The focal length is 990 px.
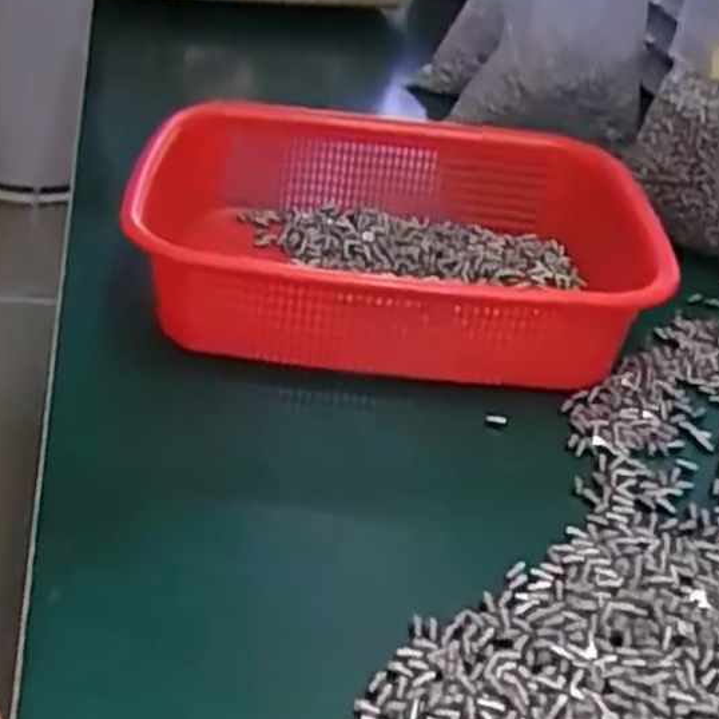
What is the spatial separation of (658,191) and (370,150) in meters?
0.193

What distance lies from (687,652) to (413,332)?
0.250m

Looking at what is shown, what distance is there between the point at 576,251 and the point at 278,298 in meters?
0.227

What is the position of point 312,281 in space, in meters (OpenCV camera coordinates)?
(-0.022, -0.037, 0.466)

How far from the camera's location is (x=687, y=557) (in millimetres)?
442

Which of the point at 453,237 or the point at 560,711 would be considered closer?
the point at 560,711

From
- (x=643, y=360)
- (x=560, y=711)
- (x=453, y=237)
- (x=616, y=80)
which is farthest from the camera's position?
(x=616, y=80)

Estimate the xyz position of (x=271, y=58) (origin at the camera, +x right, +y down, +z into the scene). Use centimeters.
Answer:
(-9.3, -32.0, 104.0)

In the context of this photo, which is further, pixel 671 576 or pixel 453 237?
pixel 453 237

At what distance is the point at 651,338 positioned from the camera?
58.0 cm

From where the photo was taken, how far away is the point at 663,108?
64.4 centimetres

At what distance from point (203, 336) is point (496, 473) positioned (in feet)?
0.537

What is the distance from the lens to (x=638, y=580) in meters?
0.423

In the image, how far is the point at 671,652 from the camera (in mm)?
393

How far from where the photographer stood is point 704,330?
0.586 metres

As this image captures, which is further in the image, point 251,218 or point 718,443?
point 251,218

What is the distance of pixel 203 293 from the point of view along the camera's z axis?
487 mm

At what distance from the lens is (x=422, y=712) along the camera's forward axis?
0.359 meters

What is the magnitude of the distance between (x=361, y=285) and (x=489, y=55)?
39.4 cm

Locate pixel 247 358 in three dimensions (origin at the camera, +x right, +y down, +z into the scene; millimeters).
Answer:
(-59, 0, 520)

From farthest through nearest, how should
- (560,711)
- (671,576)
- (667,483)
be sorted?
1. (667,483)
2. (671,576)
3. (560,711)

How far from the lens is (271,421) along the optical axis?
527 mm

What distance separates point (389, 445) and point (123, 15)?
2.624ft
